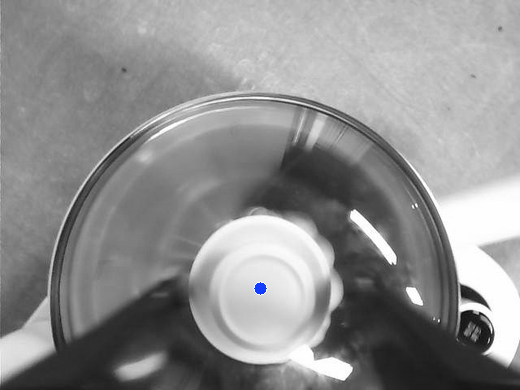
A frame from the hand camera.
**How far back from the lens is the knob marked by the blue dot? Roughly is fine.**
It's roughly 102 mm from the lens.

